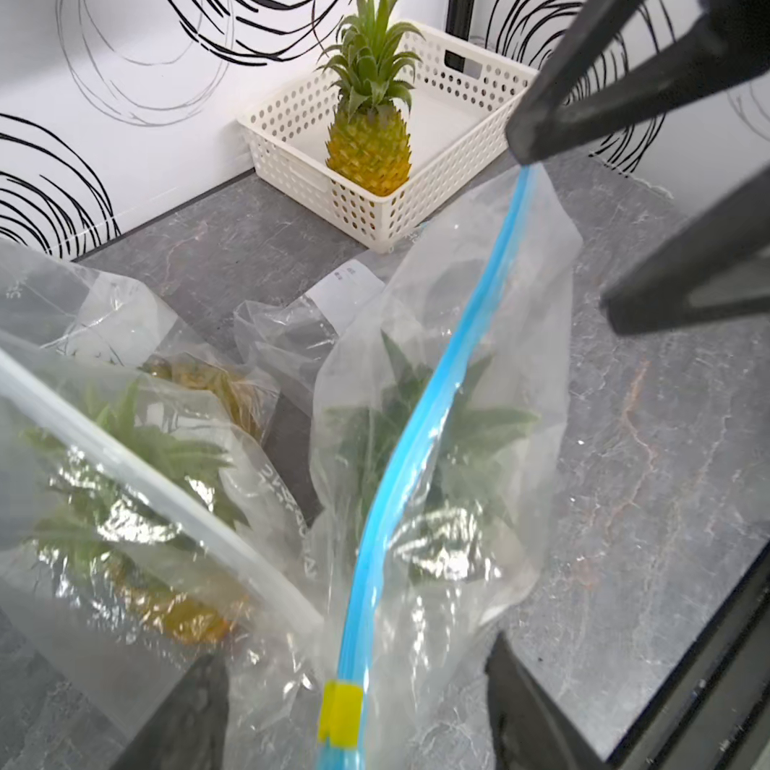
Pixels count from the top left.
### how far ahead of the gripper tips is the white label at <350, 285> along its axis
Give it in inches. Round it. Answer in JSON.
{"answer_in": 17}

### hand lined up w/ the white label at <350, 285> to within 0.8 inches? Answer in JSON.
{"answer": false}

